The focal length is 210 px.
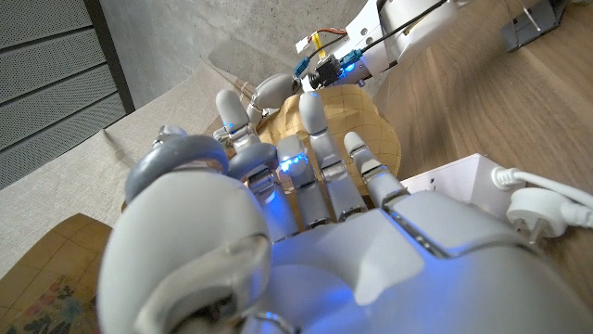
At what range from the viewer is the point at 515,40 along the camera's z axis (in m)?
0.26

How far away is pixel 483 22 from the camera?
363 millimetres

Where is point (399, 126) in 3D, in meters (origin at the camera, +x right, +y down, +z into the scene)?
(0.266, -0.102, 0.507)

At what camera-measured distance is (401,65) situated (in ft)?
2.40

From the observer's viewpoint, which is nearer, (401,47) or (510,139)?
(510,139)

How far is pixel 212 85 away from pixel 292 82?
85.7 centimetres

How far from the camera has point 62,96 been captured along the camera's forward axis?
1180 millimetres

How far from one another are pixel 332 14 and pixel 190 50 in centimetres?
79.6

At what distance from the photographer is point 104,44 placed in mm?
1247

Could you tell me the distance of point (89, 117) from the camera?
4.516 feet

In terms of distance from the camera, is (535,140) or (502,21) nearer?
(535,140)

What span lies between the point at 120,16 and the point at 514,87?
1.68m

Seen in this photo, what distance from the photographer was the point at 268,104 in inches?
12.10

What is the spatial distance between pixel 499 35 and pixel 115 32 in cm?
175.2

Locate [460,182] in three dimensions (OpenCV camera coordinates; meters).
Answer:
(0.150, 0.009, 0.183)

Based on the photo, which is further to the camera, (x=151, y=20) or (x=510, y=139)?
(x=151, y=20)

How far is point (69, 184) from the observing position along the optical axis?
575mm
